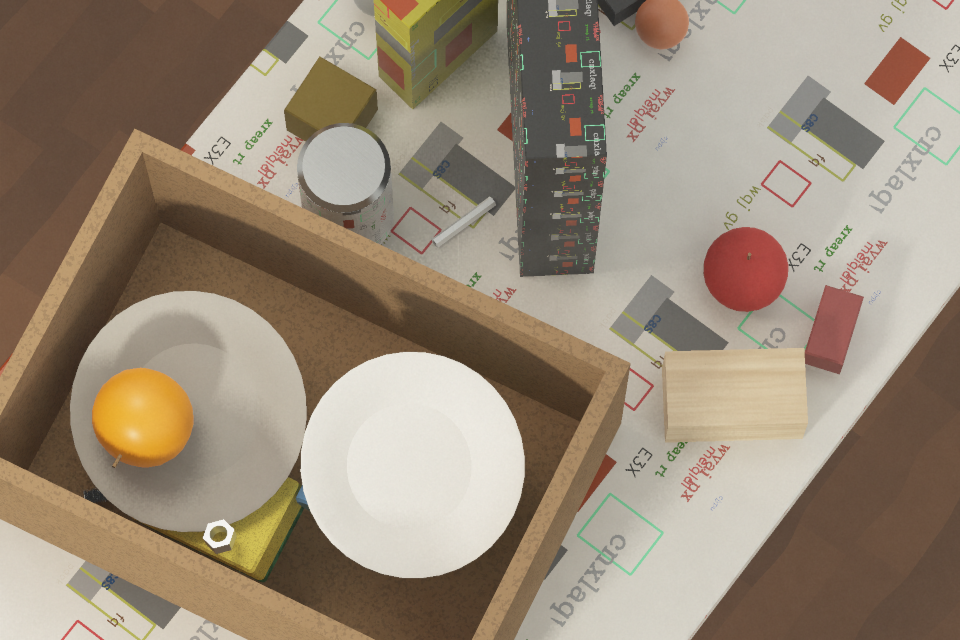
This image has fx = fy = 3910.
Operator: does the plate at pixel x=225, y=400 exceed 1.6 m in distance from the camera
Robot: yes
Operator: what depth is the surface at x=417, y=266 at
Answer in a sentence.
Robot: It's 2.68 m away.
Operator: What is the distance between the camera and the surface at x=326, y=342? Tell me briefly.
Robot: Depth: 2.84 m.
Operator: What distance separates the block at pixel x=832, y=329 from the camera? Tell me briefly.
Robot: Looks like 2.81 m.
Operator: What's the z-distance of the can at pixel x=348, y=179 from the camera? Answer in a sentence.
Robot: The camera is 2.75 m from the can at pixel x=348, y=179.
Operator: How distant is the cube at pixel x=329, y=101 from the plate at pixel x=225, y=400? Tell me briefly.
Robot: About 0.25 m, straight-line.
